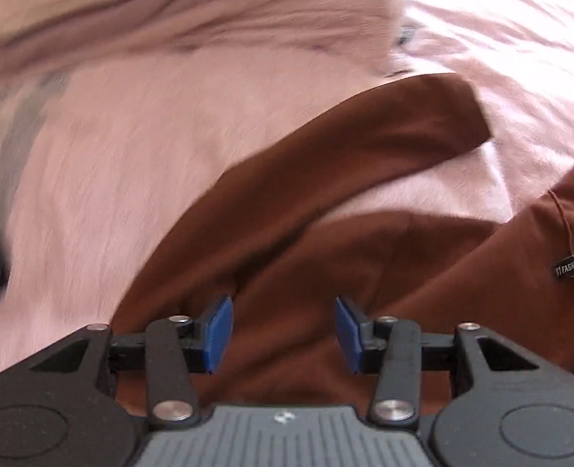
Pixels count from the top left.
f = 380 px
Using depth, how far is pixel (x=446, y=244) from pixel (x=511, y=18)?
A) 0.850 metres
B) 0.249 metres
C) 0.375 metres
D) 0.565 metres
C) 0.375 metres
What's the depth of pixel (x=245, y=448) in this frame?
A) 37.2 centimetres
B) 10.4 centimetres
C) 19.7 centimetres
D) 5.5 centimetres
D) 5.5 centimetres
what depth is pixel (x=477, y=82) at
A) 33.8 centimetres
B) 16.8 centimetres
A) 33.8 centimetres
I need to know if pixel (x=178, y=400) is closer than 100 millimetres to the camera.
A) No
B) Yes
B) Yes
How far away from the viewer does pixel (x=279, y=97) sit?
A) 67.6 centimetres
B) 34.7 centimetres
B) 34.7 centimetres
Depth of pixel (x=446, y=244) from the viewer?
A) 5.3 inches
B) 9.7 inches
B) 9.7 inches
